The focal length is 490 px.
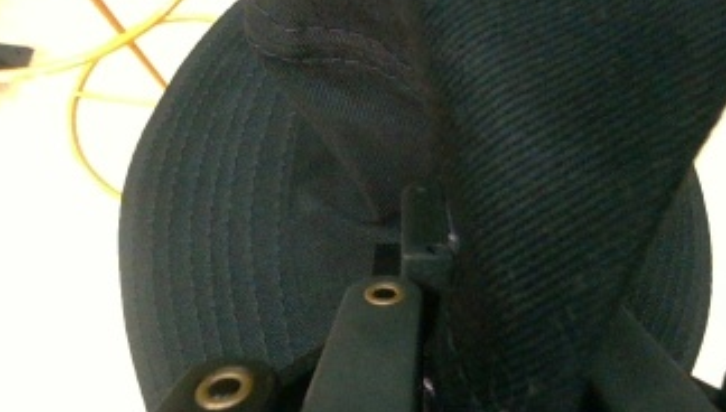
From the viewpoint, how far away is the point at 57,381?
341mm

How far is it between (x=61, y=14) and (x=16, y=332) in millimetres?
253

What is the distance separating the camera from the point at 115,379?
342 millimetres

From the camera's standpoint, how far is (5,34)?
16.17 inches

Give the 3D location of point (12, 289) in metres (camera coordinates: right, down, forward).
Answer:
(-0.242, 0.058, 0.357)

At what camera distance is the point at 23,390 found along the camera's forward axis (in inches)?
13.38

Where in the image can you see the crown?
(556,153)

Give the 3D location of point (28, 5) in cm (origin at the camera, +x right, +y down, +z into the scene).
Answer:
(-27.4, -16.5, 41.8)

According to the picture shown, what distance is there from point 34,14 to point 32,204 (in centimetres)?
16.5

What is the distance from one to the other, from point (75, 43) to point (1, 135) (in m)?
0.091

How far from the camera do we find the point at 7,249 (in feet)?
1.195

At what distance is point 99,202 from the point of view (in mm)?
373

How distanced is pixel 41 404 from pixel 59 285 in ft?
0.253

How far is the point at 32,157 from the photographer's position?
38.1 centimetres

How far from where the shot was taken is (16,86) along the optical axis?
39.6 centimetres
